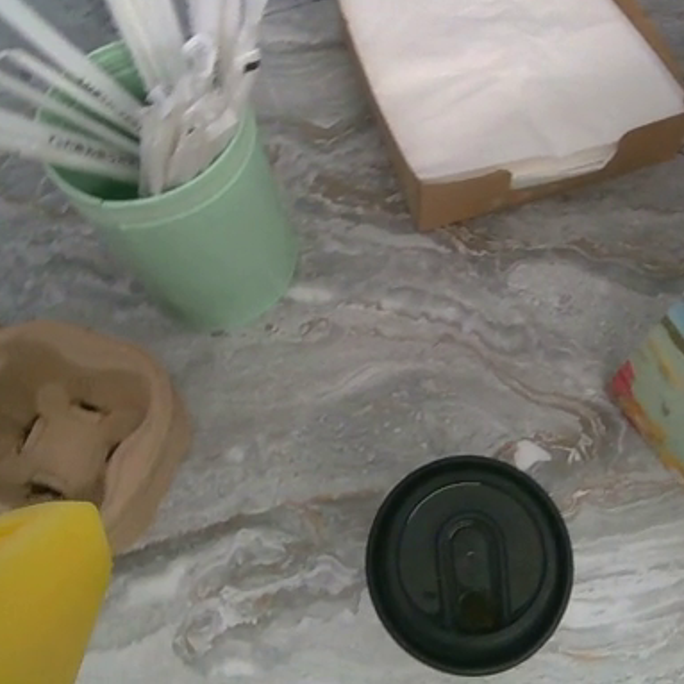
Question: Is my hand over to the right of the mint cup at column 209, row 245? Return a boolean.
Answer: true

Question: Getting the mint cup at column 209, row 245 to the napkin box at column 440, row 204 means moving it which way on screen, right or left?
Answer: right

